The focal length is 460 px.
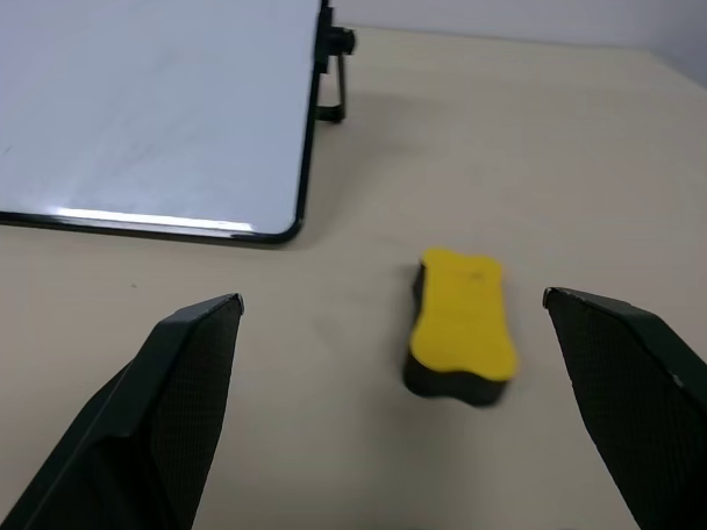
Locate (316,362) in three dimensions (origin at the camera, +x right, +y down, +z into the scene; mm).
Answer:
(-14, 37, 176)

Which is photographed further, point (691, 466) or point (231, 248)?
point (231, 248)

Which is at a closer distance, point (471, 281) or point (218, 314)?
point (218, 314)

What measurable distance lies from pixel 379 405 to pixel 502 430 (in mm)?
44

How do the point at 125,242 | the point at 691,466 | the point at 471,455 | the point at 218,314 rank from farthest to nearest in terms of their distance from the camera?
1. the point at 125,242
2. the point at 471,455
3. the point at 218,314
4. the point at 691,466

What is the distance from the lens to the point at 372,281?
207 mm

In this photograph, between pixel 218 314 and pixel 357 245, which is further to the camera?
pixel 357 245

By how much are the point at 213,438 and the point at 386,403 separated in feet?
0.303

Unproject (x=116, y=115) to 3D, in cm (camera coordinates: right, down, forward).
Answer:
(-11.6, -7.3, 22.2)

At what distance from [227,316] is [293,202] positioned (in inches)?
5.15

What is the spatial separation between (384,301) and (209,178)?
10.1 cm

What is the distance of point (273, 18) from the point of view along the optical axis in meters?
0.234

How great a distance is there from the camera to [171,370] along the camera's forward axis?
66mm

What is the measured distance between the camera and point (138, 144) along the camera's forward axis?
219 millimetres

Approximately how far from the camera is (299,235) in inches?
8.83

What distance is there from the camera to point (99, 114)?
221 millimetres

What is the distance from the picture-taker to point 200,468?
0.251ft

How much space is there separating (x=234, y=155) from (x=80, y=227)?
0.262ft

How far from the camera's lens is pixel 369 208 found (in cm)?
24.5

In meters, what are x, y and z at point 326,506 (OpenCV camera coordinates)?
(-0.008, 0.072, 0.136)

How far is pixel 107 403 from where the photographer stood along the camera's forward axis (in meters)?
0.061

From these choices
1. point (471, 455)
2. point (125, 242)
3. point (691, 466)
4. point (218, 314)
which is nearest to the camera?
point (691, 466)

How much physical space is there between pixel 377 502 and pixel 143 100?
207 millimetres
